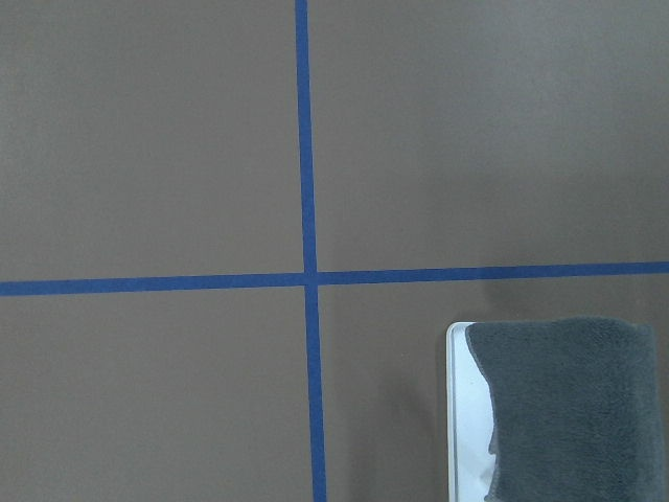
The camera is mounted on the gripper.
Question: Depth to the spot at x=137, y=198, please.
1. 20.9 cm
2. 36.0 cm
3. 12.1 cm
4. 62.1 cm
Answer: 2.

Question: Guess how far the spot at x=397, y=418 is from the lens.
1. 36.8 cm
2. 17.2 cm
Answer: 1.

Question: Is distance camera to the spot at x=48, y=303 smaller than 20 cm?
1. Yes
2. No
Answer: 2.

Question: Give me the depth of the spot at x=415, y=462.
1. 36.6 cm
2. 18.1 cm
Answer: 1.

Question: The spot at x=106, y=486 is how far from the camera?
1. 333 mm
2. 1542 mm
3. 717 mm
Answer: 1.

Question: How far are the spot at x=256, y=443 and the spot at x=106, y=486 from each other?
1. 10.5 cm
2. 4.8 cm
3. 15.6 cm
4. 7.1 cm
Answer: 1.

